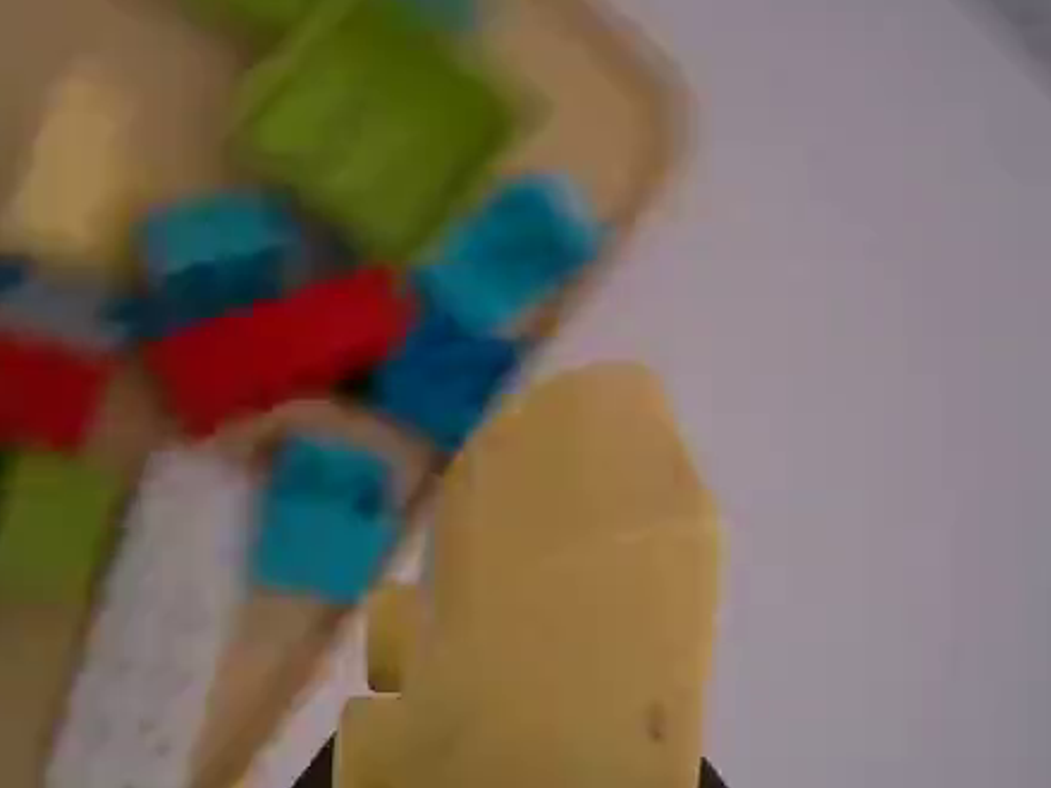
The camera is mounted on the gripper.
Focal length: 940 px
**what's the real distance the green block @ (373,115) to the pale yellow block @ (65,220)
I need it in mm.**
87 millimeters

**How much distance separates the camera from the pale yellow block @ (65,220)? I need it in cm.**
24.0 centimeters

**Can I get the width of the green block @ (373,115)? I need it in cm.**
6.3 centimeters

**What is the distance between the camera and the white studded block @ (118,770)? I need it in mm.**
229 millimeters

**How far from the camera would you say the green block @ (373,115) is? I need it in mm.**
264 millimeters

